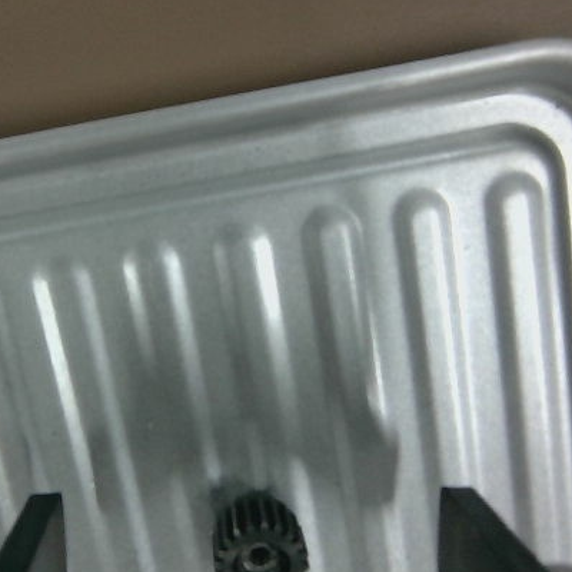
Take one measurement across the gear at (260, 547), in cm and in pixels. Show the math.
Actual size ≈ 2.1 cm
Endpoints: (215, 550), (305, 545)
Size in pixels = √((305 − 215)² + (550 − 545)²) = 90 px
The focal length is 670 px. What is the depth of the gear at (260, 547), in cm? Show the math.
Distance from the camera = focal length × actual size / size in pixels = 670 × 2.1 / 90 = 15.6 cm
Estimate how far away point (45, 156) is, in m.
0.137
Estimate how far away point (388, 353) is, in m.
0.154
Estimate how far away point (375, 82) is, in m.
0.137
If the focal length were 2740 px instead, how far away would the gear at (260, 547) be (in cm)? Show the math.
Distance from the camera = focal length × actual size / size in pixels = 2740 × 2.1 / 90 = 63.9 cm
